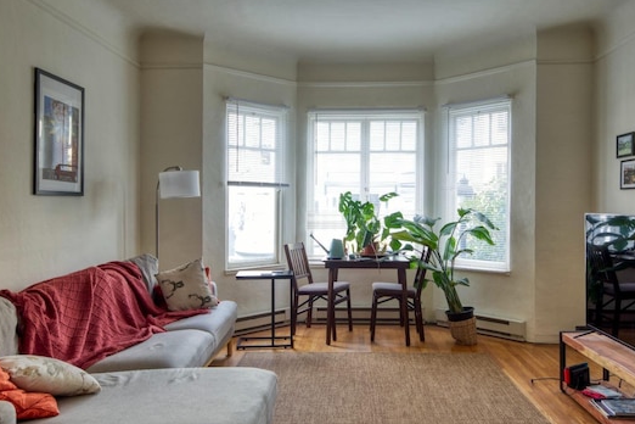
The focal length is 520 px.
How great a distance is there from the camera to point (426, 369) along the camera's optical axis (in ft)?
13.1

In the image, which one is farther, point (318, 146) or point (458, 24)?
point (318, 146)

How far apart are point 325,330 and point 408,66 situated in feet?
9.74

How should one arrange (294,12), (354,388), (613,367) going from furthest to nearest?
(294,12), (354,388), (613,367)

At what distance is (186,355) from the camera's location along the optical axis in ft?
9.65

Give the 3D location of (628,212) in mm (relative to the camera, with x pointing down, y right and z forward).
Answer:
(5, 2442, 4019)

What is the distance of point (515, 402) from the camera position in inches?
129

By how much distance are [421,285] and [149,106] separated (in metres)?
3.06

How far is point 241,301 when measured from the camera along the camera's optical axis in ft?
17.2

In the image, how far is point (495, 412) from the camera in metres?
3.13

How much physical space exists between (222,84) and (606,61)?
11.5ft

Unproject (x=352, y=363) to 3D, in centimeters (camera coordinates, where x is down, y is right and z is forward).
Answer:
(120, 28, 415)

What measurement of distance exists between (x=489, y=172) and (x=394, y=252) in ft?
4.05

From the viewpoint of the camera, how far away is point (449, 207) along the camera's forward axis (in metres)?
5.46

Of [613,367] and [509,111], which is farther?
[509,111]

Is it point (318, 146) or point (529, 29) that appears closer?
point (529, 29)

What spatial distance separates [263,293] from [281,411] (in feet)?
7.43

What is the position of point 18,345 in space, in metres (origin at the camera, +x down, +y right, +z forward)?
(0.66, -1.48, 2.64)

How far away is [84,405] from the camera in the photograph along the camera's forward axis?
2.18 metres

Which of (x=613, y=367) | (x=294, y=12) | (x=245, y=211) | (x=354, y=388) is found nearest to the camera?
(x=613, y=367)

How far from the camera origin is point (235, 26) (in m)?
4.72

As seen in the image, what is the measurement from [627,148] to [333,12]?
103 inches

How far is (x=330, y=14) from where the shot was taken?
4.41 m
